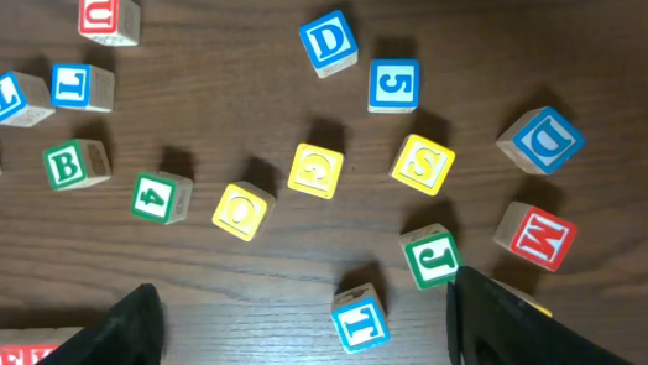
**Question:** Length of the straight line joining the spot at pixel x=390, y=285 and the spot at pixel x=349, y=10, in centimeters? Number only.
**Answer:** 19.6

**Question:** For this image, determine the depth of the spot at pixel x=390, y=285. Report lengths in centimeters. Number only.
**Answer:** 28.9

**Question:** Looking at this photo, what's the depth of the spot at pixel x=349, y=10, in centimeters? Number only.
**Answer:** 28.1

**Question:** Give the depth of the spot at pixel x=66, y=135 relative to the camera. Report lengths in centimeters. Number only.
**Answer:** 30.3

**Question:** What's the distance from my viewpoint to the spot at pixel x=26, y=53, in centimeters? Number only.
**Answer:** 30.2

